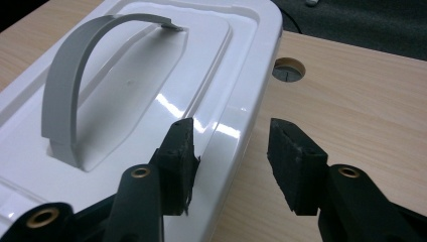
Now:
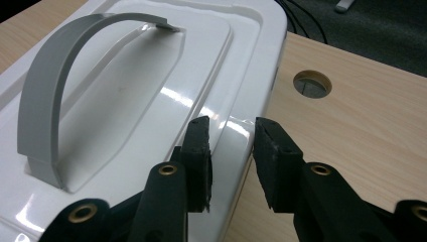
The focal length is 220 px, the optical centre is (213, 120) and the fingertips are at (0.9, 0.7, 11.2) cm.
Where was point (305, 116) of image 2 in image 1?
[284, 99]
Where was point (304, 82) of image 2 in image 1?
[280, 69]
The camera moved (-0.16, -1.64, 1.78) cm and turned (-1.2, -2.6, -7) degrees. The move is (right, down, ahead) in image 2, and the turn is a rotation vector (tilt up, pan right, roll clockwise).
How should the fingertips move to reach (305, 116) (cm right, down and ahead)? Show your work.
Match in image 1: (284, 99)
Lens distortion: small
With the camera's turn undone = (284, 99) rotated by (1.2, 2.6, 7) degrees = (298, 104)
Shift in y = 104 - 116 = -12 px
Pixels from centre = 104 - 120 = -16 px
Depth = (focal length * move down - pixels from centre * move ahead) / shift = (220 * (-1.64) - (-16) * 1.78) / (-12) = (-360.8 - (-28.48)) / (-12) = -332.32 / (-12) = 27.7 cm
Right of the camera: about 11.7 cm
Down from the camera: about -0.6 cm
From the fingertips = (right, down, depth) - fingertips = (11.7, -0.6, 27.7) - (0.9, 0.7, 11.2) = (10.8, -1.3, 16.5) cm
Is that point where the fingertips would close? no
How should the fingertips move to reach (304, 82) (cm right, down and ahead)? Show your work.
Match in image 1: (280, 69)
Lens distortion: small
With the camera's turn undone = (280, 69) rotated by (1.2, 2.6, 7) degrees = (298, 73)
Shift in y = 73 - 82 = -9 px, too small to triangulate
Estimated depth: about 30.4 cm
Right of the camera: about 12.7 cm
Down from the camera: about -5.4 cm
From the fingertips = (right, down, depth) - fingertips = (12.7, -5.4, 30.4) - (0.9, 0.7, 11.2) = (11.8, -6.1, 19.2) cm
Is that point where the fingertips would close? no
